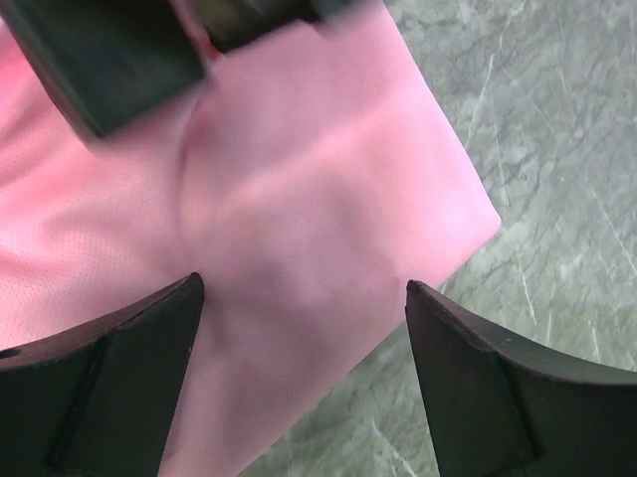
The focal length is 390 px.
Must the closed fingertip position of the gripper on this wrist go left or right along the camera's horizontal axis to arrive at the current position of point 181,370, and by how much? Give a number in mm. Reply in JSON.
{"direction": "left", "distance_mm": 40}

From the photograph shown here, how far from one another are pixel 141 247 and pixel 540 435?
132 millimetres

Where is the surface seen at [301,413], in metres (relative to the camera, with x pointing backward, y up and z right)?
(-0.159, -0.071, -0.007)

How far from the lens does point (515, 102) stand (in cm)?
23.0

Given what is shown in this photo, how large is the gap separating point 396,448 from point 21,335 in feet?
0.534

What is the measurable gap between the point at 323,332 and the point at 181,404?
2.42 inches

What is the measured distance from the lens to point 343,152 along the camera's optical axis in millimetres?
171

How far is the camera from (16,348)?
82 millimetres

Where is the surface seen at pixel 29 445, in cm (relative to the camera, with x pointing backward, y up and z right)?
(-6.5, -3.4, -4.8)

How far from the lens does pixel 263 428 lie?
15.4cm

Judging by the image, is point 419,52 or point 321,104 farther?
point 419,52

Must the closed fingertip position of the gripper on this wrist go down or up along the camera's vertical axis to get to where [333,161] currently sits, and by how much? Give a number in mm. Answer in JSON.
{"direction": "up", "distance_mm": 52}

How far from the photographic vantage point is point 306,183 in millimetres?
164

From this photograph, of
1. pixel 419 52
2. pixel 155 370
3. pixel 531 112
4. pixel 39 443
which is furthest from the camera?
pixel 531 112

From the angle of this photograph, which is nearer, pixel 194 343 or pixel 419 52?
pixel 194 343

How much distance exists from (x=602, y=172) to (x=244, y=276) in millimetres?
250

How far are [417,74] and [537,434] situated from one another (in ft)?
0.552

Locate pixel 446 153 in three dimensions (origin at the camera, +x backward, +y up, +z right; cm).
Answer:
(-18.9, 4.3, 6.3)

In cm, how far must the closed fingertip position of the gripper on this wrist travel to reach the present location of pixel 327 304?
2.0

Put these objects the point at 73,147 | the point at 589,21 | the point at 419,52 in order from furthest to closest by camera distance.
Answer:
the point at 589,21 > the point at 419,52 > the point at 73,147

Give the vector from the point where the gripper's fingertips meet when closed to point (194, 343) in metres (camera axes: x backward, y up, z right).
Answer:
(0.000, -0.022, -0.041)

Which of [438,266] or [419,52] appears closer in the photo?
[438,266]

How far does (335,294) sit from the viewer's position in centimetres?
16.6

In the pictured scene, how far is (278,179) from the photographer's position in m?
0.161

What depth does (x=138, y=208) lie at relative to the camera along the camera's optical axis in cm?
14.1

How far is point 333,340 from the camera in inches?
6.48
